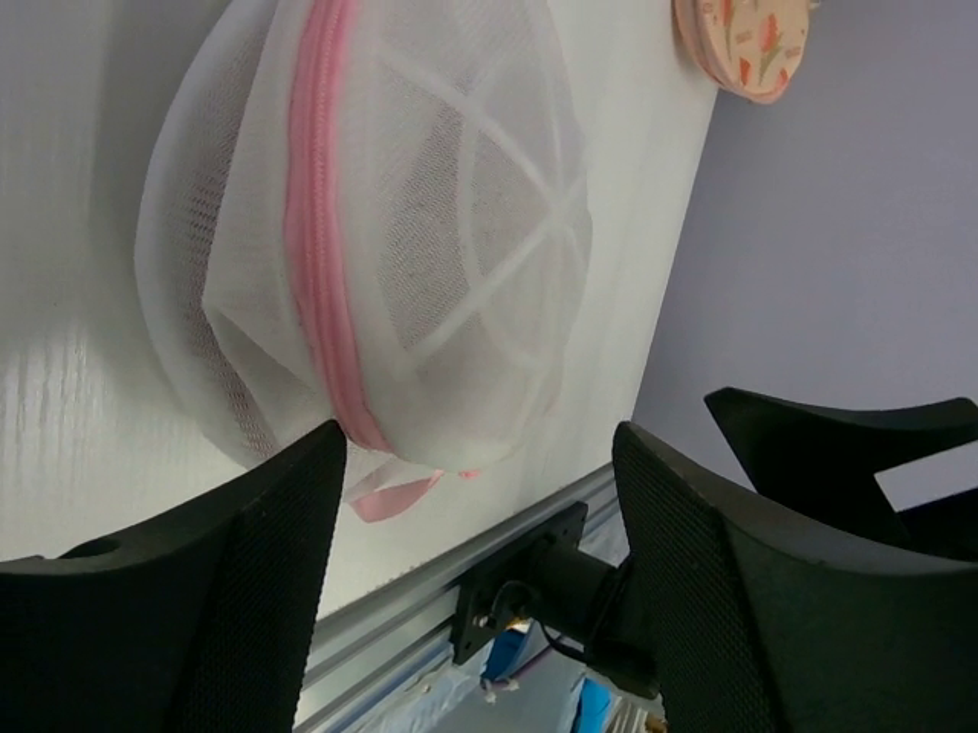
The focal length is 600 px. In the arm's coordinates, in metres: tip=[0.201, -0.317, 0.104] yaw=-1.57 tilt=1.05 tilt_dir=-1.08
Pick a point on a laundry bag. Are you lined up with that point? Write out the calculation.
Laundry bag: at (364, 232)
Where the gripper would land, going straight down: (444, 431)
Error right in the image ≈ -0.016 m
Error up in the image ≈ 0.054 m
Image right, in the arm's axes = (cos(yaw), sin(yaw)) = (cos(-1.57), sin(-1.57)) = (0.001, -1.000)
Image up, in the arm's axes = (-sin(yaw), cos(yaw)) = (1.000, 0.001)
Move = error right · image right + error up · image up = -0.016 · (0.001, -1.000) + 0.054 · (1.000, 0.001) = (0.054, 0.016) m
New position = tip + move = (0.201, -0.317) + (0.054, 0.016) = (0.255, -0.301) m
Distance to move = √(0.054² + 0.016²) = 0.056 m
Lined up (within 0.02 m)? 0.056 ≥ 0.02, so no
